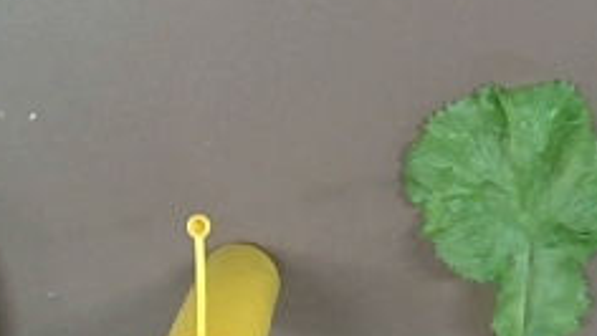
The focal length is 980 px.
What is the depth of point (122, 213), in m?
0.565
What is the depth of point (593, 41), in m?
0.534
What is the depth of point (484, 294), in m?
0.566
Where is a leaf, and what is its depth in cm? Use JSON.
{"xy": [514, 183], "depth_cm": 54.4}
